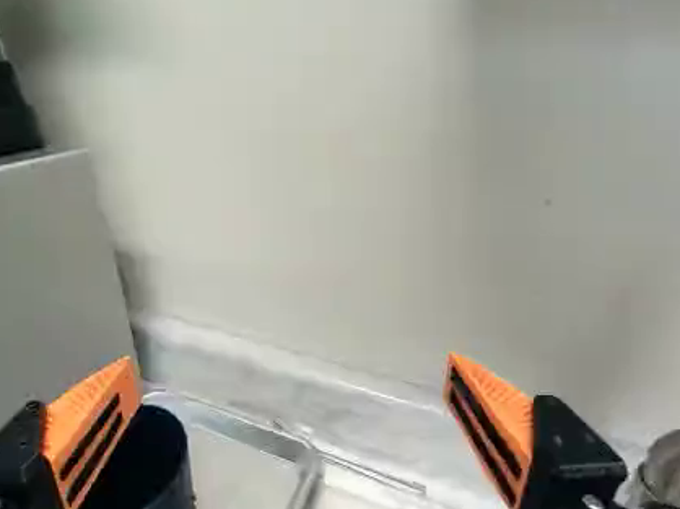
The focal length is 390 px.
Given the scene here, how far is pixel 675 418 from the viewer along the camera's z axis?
1.155 feet

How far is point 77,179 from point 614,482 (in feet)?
1.284

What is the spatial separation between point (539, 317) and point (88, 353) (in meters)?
0.420

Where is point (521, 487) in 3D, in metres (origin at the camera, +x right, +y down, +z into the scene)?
(0.056, 0.073, 0.125)

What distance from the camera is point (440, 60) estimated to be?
29.9 centimetres

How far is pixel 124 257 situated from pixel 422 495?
0.437 m

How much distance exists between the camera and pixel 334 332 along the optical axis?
0.416 meters

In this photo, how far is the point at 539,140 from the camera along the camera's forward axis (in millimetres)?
302

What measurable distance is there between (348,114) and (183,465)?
28.4 cm

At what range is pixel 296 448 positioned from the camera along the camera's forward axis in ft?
1.343

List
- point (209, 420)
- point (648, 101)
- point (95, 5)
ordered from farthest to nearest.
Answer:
1. point (209, 420)
2. point (95, 5)
3. point (648, 101)

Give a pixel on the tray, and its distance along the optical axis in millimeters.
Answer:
(241, 496), 371 millimeters

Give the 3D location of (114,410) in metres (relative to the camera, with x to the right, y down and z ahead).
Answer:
(-0.092, 0.064, 0.146)

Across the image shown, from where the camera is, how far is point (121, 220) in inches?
17.36

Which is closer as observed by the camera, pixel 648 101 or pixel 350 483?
pixel 648 101

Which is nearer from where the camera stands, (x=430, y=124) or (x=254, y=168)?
(x=430, y=124)

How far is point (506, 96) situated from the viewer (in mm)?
296

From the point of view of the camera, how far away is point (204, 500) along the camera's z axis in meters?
0.366
